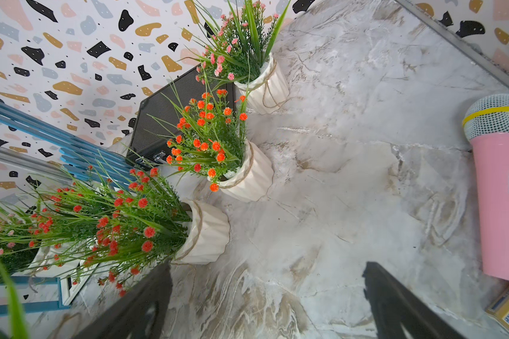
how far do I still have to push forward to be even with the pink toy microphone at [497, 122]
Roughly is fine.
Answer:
Still 14 cm.
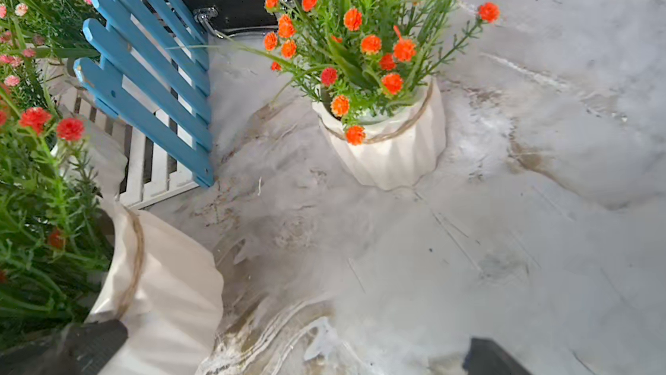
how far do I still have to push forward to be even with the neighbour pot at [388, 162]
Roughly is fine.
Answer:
Still 18 cm.
